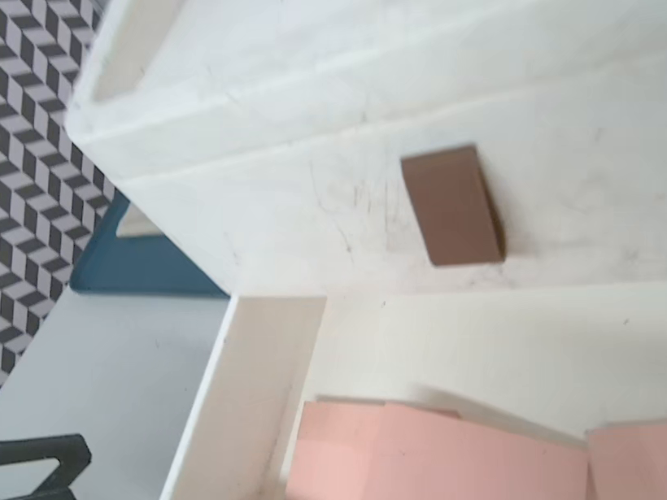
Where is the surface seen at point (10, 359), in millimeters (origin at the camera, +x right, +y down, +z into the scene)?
(-395, 126, 613)

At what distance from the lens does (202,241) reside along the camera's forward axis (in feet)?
0.684

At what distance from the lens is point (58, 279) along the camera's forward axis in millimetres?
656

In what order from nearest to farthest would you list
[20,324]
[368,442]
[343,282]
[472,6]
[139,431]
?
[472,6]
[343,282]
[368,442]
[139,431]
[20,324]

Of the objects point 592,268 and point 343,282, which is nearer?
point 592,268

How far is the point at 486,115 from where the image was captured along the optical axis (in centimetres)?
13.5

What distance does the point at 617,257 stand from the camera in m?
0.166

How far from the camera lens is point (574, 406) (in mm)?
227

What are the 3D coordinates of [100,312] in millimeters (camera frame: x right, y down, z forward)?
(-242, 62, 536)

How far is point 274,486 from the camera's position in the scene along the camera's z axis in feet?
0.832

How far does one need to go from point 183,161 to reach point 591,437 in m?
0.172

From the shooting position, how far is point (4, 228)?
1.957 feet

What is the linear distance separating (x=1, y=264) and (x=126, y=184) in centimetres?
51.8

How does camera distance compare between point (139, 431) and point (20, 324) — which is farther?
point (20, 324)

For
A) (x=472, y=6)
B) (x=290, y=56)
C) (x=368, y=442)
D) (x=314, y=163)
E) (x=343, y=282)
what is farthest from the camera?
(x=368, y=442)

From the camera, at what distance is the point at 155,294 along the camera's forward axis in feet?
1.652

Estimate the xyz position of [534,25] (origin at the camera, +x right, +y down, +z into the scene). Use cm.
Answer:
(3.9, -4.2, 11.6)

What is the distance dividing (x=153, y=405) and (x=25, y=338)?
12.30 inches

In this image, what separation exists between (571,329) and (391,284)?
8.7 cm

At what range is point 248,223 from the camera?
19.2 cm

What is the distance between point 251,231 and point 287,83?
6.9 centimetres

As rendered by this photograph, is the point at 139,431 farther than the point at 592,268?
Yes
